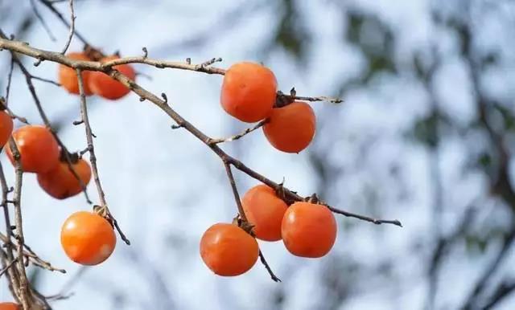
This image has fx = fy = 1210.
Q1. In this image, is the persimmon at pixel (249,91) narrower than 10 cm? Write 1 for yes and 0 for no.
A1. 1

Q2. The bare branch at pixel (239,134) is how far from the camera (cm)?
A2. Looking through the camera, the bare branch at pixel (239,134) is about 120.8 cm away.

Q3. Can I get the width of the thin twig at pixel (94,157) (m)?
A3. To fit around the thin twig at pixel (94,157), the fingers should spread 0.007 m.

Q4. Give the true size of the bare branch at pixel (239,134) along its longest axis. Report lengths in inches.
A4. Judging from the image, the bare branch at pixel (239,134) is about 2.4 in long.

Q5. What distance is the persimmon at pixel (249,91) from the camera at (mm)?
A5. The range from the camera to the persimmon at pixel (249,91) is 1203 mm.

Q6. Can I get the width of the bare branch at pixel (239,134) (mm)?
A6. The true width of the bare branch at pixel (239,134) is 4 mm.

